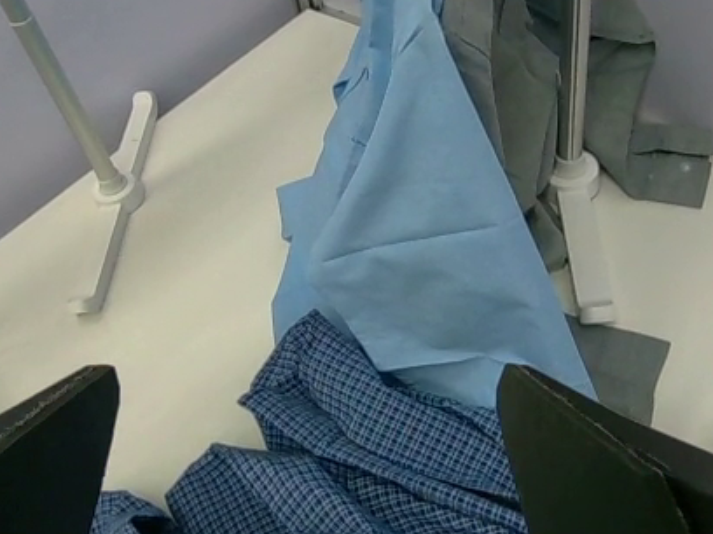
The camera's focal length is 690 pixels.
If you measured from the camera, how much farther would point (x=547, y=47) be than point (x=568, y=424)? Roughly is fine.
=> approx. 54 cm
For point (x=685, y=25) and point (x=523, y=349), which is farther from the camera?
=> point (x=685, y=25)
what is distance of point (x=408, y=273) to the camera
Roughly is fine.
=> approx. 45 cm
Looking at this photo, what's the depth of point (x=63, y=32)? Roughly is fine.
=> approx. 82 cm
